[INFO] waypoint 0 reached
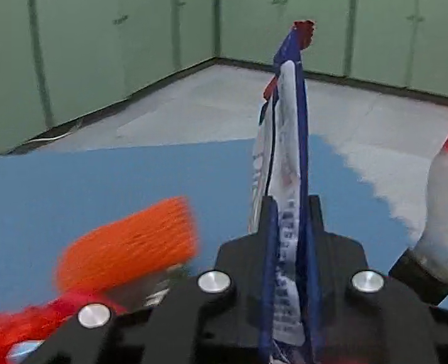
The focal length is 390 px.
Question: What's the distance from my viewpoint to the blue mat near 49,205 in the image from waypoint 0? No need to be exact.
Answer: 0.4 m

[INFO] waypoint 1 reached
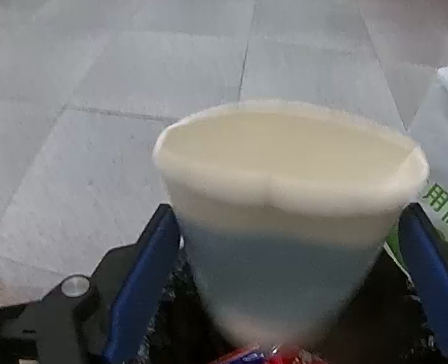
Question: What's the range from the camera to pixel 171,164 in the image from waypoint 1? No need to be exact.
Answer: 0.1 m

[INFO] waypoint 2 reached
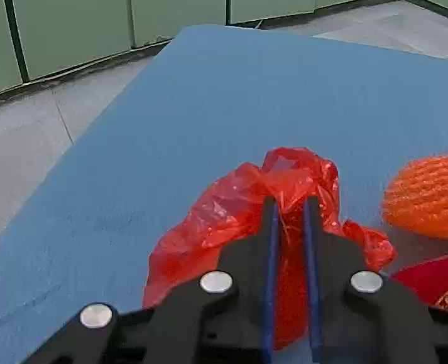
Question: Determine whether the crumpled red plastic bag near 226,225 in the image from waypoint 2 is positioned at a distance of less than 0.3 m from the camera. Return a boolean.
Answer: true

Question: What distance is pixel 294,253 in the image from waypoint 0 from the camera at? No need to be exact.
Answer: 0.1 m

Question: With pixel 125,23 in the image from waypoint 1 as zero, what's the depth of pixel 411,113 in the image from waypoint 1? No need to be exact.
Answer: -0.3 m

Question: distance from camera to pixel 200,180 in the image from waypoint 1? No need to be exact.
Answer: 0.1 m

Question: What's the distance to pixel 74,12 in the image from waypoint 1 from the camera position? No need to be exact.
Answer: 1.4 m

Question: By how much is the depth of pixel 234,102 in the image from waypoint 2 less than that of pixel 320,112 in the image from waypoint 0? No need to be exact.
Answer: 1.6 m

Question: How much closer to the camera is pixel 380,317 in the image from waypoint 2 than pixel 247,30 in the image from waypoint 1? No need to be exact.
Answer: 1.3 m

